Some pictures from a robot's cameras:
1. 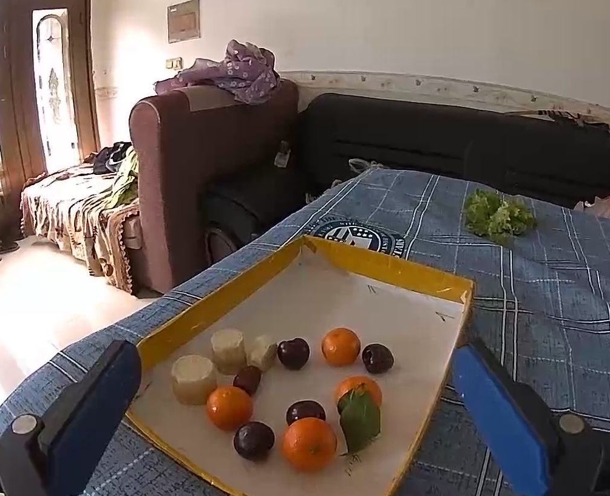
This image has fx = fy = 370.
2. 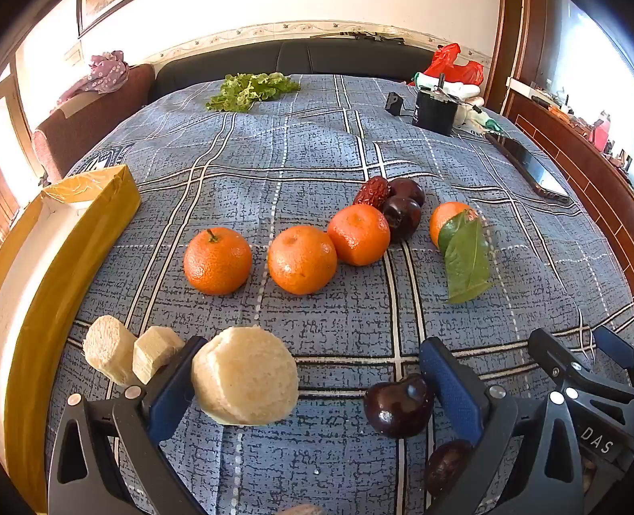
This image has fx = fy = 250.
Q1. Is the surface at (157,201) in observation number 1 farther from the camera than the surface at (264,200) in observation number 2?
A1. yes

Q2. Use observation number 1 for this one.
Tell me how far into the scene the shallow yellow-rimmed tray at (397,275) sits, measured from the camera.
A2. 0.438 m

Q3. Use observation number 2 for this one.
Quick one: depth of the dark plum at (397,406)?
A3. 0.076 m

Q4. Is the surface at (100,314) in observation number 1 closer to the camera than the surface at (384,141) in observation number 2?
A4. no

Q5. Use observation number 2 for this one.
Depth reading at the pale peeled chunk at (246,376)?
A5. 0.071 m

